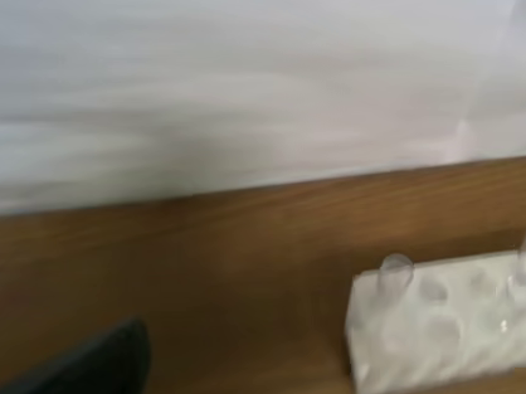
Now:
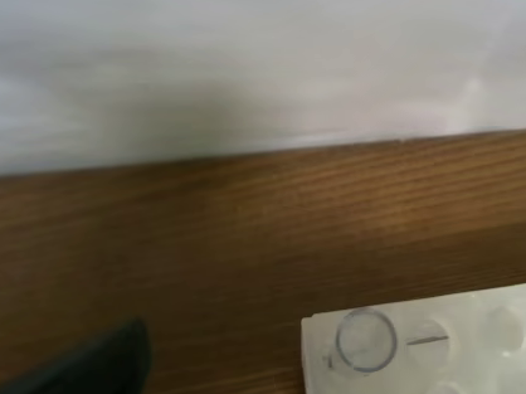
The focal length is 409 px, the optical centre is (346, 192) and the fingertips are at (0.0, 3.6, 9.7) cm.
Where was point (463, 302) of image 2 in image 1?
[455, 269]
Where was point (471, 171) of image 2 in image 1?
[464, 190]
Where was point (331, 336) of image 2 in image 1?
[373, 280]
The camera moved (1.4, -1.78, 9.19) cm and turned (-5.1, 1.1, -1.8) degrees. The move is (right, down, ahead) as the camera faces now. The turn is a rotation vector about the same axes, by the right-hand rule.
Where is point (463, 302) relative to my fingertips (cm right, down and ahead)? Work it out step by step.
In image 1: (455, 269)
Lens distortion: small
Corrected for the turn = (455, 269) rotated by (5.1, -1.1, 1.8) degrees = (443, 235)
Parallax in y = 235 - 302 = -67 px
Pixels from centre = 235 - 192 = 43 px
Depth = (focal length * move down - pixels from centre * move ahead) / parallax = (409 * (-1.78) - 43 * 9.19) / (-67) = (-728.02 - 395.17) / (-67) = -1123.19 / (-67) = 16.8 cm
Right of the camera = (x - centre x) * depth / focal length = (463 - 346) * 16.8 / 409 = 4.8 cm
Down from the camera = (y - centre y) * depth / focal length = (302 - 192) * 16.8 / 409 = 4.5 cm
Offset = (right, down, depth) - fingertips = (4.8, 4.5, 16.8) - (0.0, 3.6, 9.7) = (4.8, 0.9, 7.1) cm
Between the fingers? no
